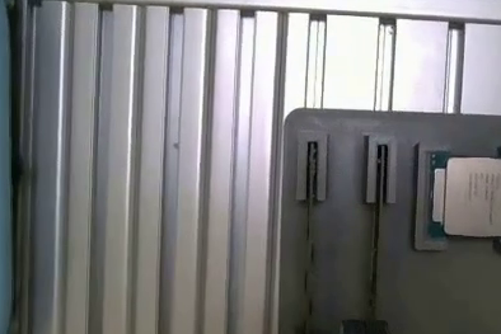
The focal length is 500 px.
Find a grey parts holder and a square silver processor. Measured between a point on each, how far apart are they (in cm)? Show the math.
Grey parts holder: at (469, 307), depth ≈ 28.4 cm
Square silver processor: at (477, 197), depth ≈ 26.8 cm
Offset in the image plane ≈ 6.3 cm
Depth offset = 28.4 − 26.8 = 1.6 cm
Straight-line distance = √(offset in the image plane² + depth offset²) = √(6.3² + 1.6²) = 6.5 cm
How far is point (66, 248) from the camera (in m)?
0.284
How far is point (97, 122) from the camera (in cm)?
28.5
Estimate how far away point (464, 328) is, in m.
0.284
